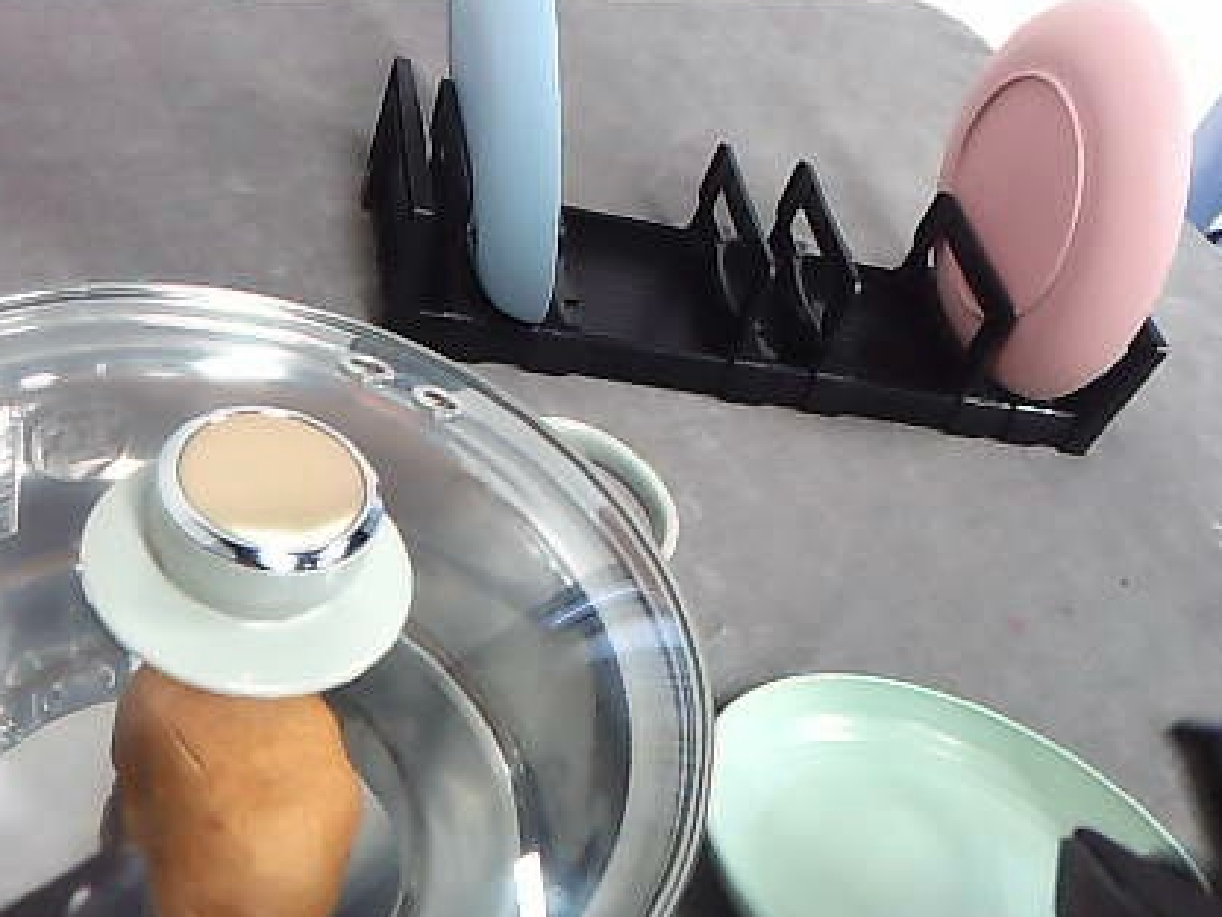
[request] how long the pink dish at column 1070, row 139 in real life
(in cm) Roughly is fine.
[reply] It's about 17 cm long.
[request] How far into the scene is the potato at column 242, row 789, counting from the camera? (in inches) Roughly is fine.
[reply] Its depth is about 13 in.
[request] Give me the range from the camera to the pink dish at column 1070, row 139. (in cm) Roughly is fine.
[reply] The camera is 64 cm from the pink dish at column 1070, row 139.
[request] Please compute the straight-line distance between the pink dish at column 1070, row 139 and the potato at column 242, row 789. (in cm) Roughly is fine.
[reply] Close to 51 cm.
